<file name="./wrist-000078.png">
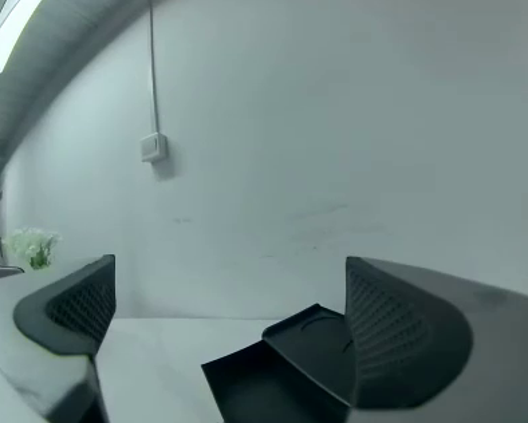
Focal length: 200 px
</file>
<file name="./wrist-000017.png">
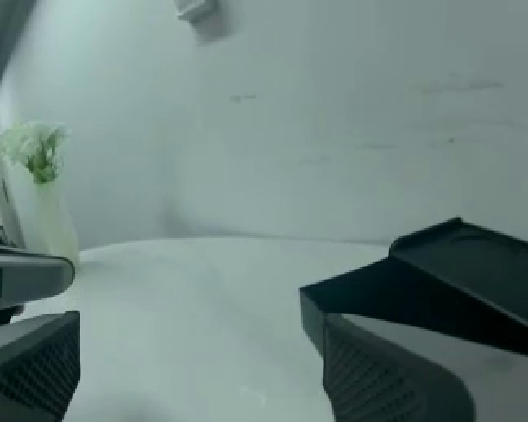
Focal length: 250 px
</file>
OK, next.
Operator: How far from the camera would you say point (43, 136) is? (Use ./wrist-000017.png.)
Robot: 349mm.
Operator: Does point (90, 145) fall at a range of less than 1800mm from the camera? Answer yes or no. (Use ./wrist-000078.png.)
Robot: Yes.
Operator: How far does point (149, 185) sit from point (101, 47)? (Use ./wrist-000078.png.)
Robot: 1158mm.
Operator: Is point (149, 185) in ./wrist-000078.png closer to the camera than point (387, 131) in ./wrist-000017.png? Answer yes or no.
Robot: No.
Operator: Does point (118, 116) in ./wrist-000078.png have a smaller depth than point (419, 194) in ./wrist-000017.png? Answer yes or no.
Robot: No.
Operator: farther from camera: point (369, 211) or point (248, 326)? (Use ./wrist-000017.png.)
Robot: Point (369, 211).
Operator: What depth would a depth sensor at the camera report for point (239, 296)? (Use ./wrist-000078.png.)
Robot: 585mm.
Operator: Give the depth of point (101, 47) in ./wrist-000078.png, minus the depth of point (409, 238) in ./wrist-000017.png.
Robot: 475mm.
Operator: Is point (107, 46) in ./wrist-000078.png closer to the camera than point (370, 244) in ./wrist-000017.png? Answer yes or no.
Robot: No.
